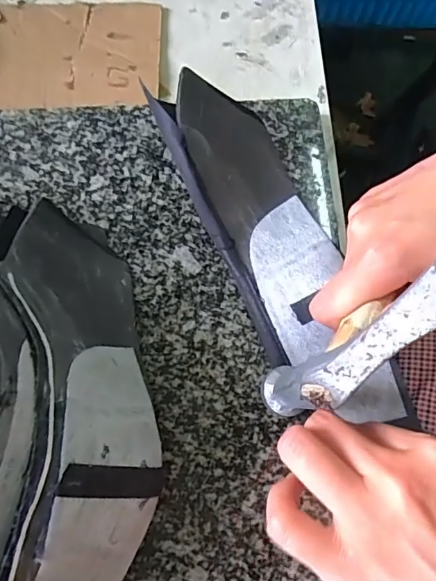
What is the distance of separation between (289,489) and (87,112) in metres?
0.291

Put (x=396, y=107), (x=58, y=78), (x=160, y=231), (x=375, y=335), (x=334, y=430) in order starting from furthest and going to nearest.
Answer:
(x=396, y=107) → (x=58, y=78) → (x=160, y=231) → (x=334, y=430) → (x=375, y=335)

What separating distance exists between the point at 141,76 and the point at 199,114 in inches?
4.05

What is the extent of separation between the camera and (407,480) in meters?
0.182

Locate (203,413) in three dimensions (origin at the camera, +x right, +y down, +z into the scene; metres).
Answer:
(-0.009, 0.075, 0.285)

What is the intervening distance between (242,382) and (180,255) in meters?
0.093

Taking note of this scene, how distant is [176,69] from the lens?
1.284ft

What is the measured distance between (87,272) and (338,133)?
1129 millimetres

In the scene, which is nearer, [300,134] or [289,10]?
[300,134]

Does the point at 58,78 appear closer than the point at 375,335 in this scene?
No

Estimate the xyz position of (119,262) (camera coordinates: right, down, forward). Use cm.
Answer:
(-6.3, -1.8, 31.5)

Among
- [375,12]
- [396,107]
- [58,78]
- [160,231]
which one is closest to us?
[160,231]

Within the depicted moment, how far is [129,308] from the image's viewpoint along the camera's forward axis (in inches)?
12.05

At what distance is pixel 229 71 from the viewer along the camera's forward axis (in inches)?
15.38

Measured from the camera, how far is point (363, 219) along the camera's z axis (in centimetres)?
24.0

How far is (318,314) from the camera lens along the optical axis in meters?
0.246

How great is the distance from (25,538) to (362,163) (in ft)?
4.064

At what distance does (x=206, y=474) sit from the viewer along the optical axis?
27.3 centimetres

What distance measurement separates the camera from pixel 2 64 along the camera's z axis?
1.291 feet

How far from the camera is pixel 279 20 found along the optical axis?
40.3 cm

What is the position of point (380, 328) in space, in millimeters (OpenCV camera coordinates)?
(66, 16, 186)

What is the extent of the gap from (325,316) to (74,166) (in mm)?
207
